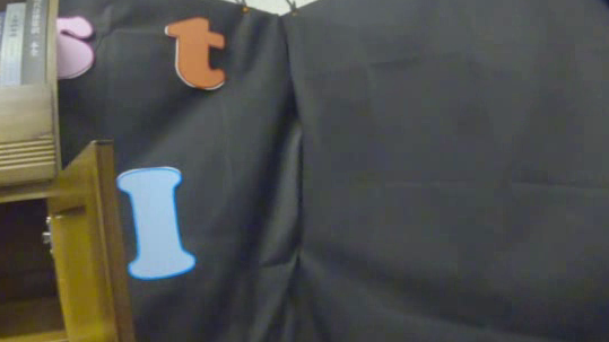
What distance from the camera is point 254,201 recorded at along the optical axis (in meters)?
1.009

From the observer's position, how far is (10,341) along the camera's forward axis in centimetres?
29.8

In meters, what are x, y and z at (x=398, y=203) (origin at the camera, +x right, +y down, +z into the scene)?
(0.235, 0.078, 0.884)

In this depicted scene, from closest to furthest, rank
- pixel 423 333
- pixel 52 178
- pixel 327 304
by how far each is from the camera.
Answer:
pixel 52 178 < pixel 423 333 < pixel 327 304

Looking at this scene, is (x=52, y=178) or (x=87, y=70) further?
(x=87, y=70)

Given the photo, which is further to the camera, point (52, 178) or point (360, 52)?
point (360, 52)

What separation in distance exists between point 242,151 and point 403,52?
22.67 inches

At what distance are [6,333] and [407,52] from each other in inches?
44.22

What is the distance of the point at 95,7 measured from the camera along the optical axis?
2.908 ft

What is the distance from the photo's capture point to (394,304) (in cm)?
82.6

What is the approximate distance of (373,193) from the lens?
0.937m

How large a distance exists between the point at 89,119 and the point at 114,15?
420 mm

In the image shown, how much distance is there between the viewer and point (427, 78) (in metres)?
0.887

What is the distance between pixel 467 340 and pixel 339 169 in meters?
0.593

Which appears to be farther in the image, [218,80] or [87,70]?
[218,80]

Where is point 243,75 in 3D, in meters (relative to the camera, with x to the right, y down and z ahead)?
(-0.170, -0.354, 1.131)

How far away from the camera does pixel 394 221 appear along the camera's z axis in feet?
2.884

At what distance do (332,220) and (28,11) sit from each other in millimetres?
912

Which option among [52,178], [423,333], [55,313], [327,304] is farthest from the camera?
[327,304]

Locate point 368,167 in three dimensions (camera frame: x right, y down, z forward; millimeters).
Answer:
(172, -16, 960)

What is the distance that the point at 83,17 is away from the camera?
0.852 m

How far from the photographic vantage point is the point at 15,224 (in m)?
0.524

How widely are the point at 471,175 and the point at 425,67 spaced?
33.1 cm
